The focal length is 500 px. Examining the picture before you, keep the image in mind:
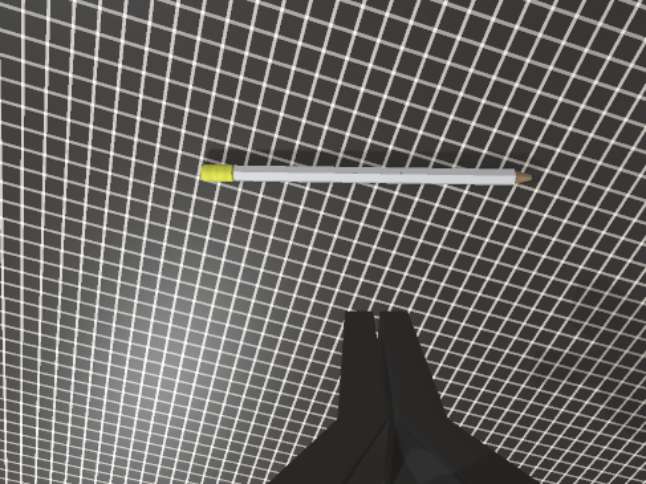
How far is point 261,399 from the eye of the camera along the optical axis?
298 millimetres

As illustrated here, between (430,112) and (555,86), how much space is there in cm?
5.1

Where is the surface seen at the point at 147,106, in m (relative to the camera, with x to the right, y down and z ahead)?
(-0.076, -0.059, 0.216)

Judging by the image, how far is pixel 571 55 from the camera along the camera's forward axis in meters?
0.200

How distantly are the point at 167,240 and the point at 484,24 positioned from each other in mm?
172

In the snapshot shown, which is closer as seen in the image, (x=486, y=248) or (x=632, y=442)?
(x=486, y=248)

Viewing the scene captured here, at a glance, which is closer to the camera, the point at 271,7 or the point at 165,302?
the point at 271,7

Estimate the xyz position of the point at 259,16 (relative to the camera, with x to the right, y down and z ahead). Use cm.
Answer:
(-2.5, -8.9, 19.7)

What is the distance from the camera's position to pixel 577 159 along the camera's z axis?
0.726ft

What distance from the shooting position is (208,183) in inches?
9.14

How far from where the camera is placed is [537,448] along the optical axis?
0.310m

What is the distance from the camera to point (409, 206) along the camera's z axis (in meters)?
0.234

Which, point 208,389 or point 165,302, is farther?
point 208,389

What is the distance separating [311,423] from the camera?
1.006ft

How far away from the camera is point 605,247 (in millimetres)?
242

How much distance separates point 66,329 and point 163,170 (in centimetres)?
11.7

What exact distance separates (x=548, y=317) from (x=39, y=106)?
26.5 cm
